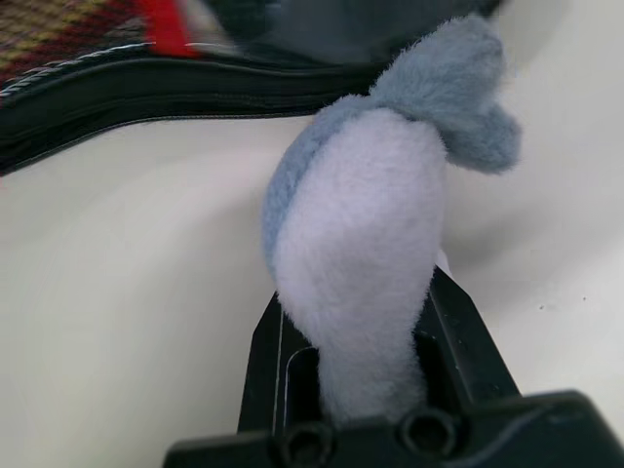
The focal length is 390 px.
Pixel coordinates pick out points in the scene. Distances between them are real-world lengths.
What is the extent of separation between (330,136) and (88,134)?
10.8 centimetres

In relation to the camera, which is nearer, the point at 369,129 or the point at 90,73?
the point at 369,129

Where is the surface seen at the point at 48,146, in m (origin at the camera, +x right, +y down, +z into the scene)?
(-0.090, -0.030, 0.132)

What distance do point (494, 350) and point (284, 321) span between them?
0.035 metres

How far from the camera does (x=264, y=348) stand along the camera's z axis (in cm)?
6.7

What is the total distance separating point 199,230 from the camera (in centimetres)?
12.9

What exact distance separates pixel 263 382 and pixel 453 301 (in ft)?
0.117

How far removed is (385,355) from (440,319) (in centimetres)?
1.3

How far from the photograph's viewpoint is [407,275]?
5.7 centimetres

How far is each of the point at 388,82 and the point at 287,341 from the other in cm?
4.7

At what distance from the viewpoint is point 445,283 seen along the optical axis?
73 mm

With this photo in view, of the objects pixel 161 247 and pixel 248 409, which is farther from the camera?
pixel 161 247

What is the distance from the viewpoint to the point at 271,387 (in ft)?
0.200

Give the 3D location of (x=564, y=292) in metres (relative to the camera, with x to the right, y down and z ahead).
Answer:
(0.088, 0.020, 0.131)

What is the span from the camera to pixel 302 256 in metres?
0.057

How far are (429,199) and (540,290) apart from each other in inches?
3.80

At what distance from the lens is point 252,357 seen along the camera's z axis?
6.6cm

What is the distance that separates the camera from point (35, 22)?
0.122 meters

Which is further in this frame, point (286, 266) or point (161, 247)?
point (161, 247)

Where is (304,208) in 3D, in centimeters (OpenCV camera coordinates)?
(0.0, -0.4, 5.8)

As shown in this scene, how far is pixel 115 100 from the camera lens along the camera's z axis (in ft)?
0.424
